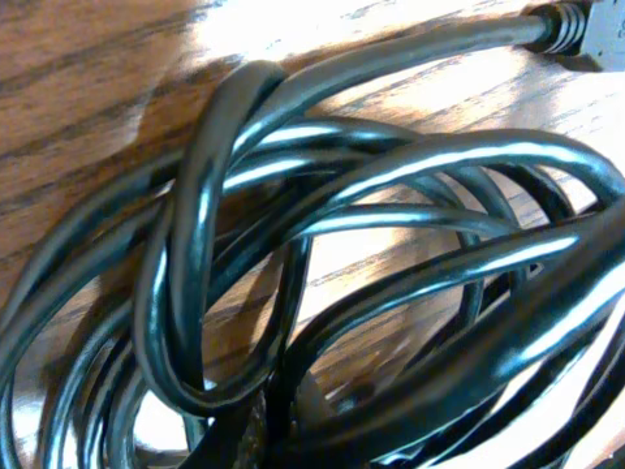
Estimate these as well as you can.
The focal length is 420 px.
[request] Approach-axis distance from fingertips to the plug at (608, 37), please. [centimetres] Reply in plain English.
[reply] The fingertips would come level with the plug at (608, 37) after a forward move of 1.9 centimetres.
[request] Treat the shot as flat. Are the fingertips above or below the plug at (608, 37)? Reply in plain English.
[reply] In the shot, the fingertips are below the plug at (608, 37).
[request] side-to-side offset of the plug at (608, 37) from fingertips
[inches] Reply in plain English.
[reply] For the fingers to line up with the plug at (608, 37), the hand should shift 2.5 inches to the right.
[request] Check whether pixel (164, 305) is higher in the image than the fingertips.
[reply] Yes.
